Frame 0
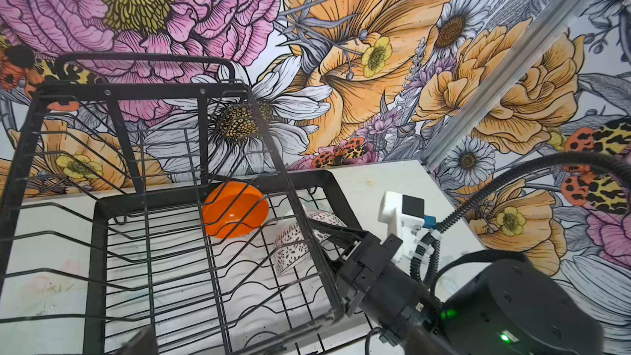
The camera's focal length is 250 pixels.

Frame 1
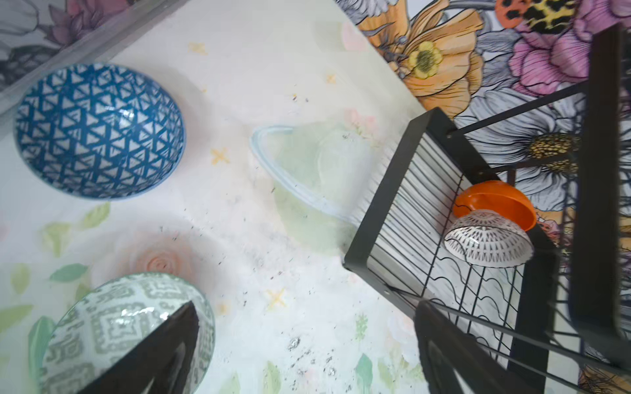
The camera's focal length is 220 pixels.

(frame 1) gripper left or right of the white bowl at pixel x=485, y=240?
Left.

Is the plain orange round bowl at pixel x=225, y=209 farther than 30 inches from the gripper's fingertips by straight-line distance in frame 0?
Nope.

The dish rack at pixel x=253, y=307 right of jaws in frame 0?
Nope.

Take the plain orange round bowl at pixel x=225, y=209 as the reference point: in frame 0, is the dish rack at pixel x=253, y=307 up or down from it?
Down.

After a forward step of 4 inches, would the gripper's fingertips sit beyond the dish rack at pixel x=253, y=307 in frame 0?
Nope.

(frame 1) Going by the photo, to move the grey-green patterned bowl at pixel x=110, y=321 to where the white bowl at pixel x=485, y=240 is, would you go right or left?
Right.

